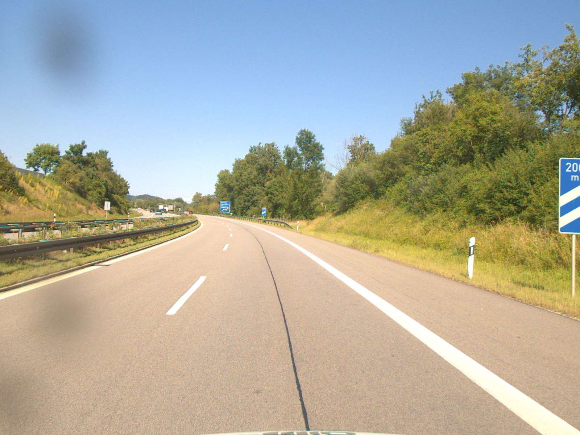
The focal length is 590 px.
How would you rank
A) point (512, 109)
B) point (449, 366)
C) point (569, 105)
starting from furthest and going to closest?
point (512, 109), point (569, 105), point (449, 366)

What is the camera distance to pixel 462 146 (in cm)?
3724

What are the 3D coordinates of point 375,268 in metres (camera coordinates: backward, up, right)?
(-17.50, -1.43, 2.55)

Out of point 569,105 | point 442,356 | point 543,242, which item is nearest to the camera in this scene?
point 442,356

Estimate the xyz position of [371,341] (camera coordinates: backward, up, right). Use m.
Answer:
(-7.34, -1.47, 1.02)

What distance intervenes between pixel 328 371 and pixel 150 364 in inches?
72.4

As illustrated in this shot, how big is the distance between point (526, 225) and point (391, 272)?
8737 millimetres

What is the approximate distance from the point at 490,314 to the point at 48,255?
1306cm

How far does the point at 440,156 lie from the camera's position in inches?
1655

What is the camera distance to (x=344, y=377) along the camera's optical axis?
5.64 metres

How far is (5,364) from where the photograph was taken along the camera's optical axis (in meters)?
6.12

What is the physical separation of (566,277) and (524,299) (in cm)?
554

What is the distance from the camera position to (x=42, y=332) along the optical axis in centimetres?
781

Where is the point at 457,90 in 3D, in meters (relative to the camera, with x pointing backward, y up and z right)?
(-45.73, 9.43, 13.04)

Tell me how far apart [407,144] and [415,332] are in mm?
48062

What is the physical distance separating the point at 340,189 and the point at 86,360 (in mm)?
57642

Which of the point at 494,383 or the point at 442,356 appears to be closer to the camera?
the point at 494,383

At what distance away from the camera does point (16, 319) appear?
8.66 m

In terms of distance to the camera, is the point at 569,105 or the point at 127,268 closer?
the point at 127,268

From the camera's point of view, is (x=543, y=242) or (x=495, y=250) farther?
(x=495, y=250)

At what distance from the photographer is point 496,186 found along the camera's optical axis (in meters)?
26.4

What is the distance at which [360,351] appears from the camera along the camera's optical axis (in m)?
6.81

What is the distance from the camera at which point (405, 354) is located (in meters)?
6.63
